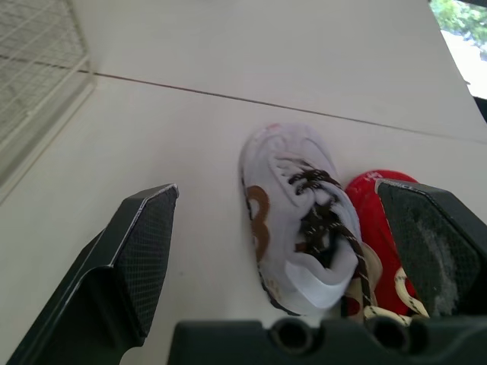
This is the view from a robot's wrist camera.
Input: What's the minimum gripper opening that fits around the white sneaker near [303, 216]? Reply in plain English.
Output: Just about 6.5 centimetres.
